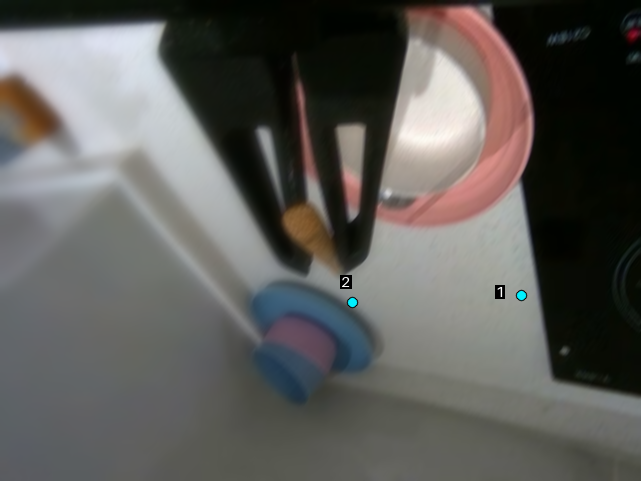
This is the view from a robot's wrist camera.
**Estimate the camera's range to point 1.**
Approx. 40.7 cm.

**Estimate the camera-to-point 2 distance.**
Approx. 55.9 cm.

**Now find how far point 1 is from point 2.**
Approx. 21.7 cm.

